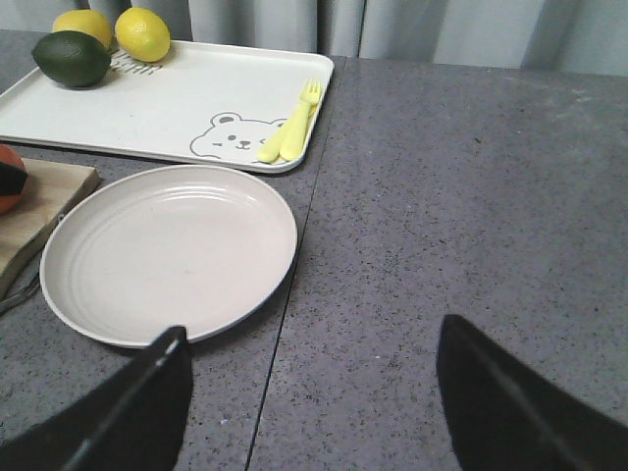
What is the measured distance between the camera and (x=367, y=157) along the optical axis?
52.1 centimetres

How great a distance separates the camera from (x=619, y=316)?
14.60 inches

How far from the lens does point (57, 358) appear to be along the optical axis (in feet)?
1.120

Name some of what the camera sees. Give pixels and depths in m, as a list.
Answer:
- dark green fruit [71, 57]: 0.575 m
- plate [167, 255]: 0.412 m
- tray [147, 109]: 0.582 m

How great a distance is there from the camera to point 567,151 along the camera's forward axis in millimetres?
533

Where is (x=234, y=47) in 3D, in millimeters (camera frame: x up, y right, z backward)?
(249, -108, -685)

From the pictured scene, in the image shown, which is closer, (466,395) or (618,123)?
(466,395)

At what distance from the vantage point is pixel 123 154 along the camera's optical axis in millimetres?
520

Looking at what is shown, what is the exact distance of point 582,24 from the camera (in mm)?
654

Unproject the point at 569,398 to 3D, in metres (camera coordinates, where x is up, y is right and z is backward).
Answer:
(-0.028, 0.041, -0.078)

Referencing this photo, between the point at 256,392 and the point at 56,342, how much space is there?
0.152 metres

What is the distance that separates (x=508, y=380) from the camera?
3.27 inches

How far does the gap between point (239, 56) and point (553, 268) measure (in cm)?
49.6

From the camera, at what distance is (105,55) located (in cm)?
60.6

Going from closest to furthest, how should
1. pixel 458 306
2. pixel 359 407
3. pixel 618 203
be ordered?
pixel 359 407 < pixel 458 306 < pixel 618 203

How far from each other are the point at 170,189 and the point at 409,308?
248 millimetres

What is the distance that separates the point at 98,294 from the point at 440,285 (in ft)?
0.885

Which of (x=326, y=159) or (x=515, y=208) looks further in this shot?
(x=326, y=159)
